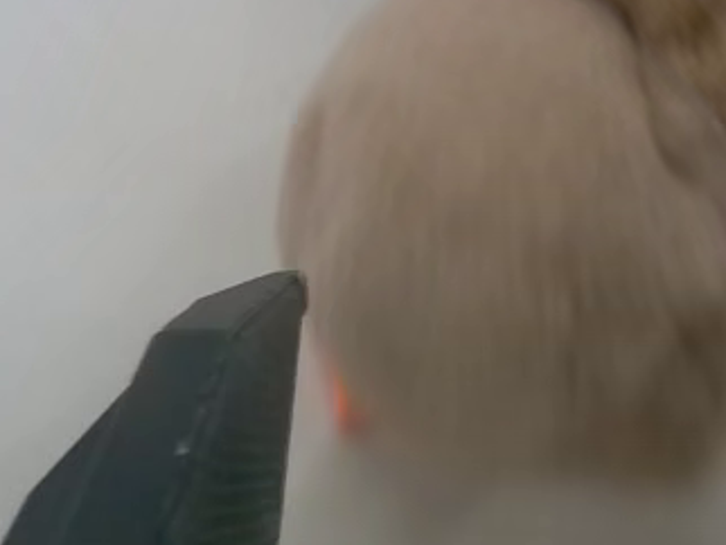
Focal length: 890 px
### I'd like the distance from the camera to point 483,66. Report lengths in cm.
9.8 cm.

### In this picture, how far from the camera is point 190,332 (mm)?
81 mm.

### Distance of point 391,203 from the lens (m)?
0.098 m.

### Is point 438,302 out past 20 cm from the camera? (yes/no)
No.

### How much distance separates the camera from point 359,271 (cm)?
10.0 cm.

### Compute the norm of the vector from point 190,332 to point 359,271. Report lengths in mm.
24 mm.

